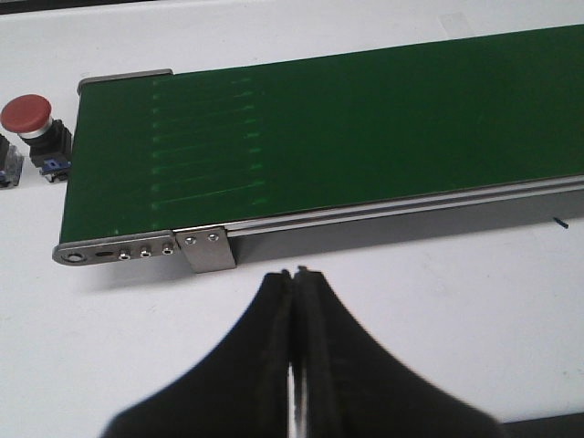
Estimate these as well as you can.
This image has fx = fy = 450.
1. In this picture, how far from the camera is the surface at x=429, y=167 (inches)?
12.8 inches
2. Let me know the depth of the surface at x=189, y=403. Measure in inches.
2.4 inches
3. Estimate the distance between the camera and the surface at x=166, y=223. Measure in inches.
12.1 inches
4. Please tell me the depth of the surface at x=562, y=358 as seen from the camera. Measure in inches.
12.7 inches
